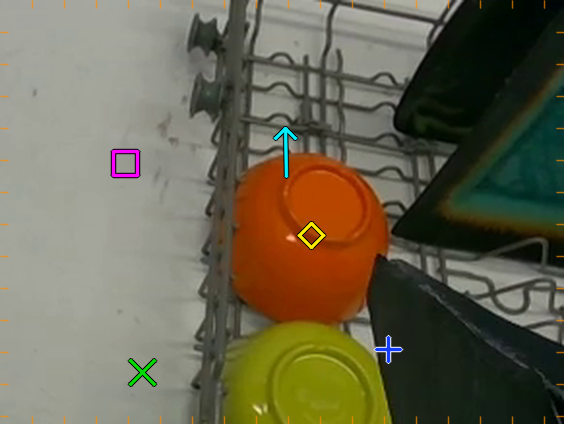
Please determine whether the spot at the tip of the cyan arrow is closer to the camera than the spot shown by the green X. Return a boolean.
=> false
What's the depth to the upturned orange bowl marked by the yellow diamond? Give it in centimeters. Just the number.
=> 44.4
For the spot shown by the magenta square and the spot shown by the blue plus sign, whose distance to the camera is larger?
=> spot shown by the magenta square
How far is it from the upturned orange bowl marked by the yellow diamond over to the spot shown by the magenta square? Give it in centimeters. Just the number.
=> 14.5
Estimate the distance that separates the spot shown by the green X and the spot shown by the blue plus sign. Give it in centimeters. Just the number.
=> 32.2
